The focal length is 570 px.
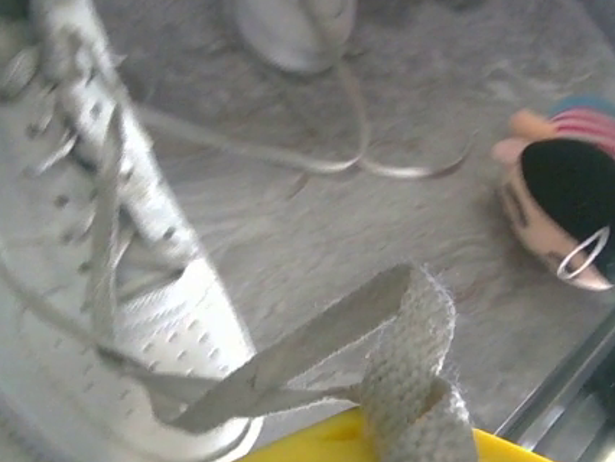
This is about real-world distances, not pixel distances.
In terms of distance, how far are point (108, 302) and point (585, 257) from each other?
0.28 m

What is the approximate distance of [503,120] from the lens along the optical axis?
1.528 ft

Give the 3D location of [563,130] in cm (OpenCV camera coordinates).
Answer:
(19.6, -7.7, 41.3)

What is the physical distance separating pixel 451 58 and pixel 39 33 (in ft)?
1.15

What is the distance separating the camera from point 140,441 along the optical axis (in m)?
0.22

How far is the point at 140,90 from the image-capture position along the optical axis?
33.1cm

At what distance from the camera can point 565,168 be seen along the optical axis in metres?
0.36

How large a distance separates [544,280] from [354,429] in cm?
37.5

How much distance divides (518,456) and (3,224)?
0.661 ft

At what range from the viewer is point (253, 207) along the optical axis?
33.3 centimetres

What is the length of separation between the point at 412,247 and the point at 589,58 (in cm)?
36.1

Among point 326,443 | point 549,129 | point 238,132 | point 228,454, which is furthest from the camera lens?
point 549,129

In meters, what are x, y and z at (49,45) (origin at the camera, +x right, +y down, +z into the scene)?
(-0.086, -0.062, 0.198)

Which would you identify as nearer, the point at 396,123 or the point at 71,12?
the point at 71,12

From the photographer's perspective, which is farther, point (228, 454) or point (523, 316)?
point (523, 316)

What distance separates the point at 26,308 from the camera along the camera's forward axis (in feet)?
0.71

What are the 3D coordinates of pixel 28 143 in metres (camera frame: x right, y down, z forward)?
(-0.096, -0.030, 0.206)

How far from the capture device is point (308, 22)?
0.34 metres

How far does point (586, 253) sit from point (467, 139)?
0.446 ft

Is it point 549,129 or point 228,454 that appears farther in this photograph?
point 549,129

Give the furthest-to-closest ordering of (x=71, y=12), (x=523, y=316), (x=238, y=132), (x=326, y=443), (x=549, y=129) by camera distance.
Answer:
(x=549, y=129) > (x=523, y=316) > (x=238, y=132) > (x=71, y=12) > (x=326, y=443)

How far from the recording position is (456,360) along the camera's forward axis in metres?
0.35

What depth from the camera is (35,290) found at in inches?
8.52
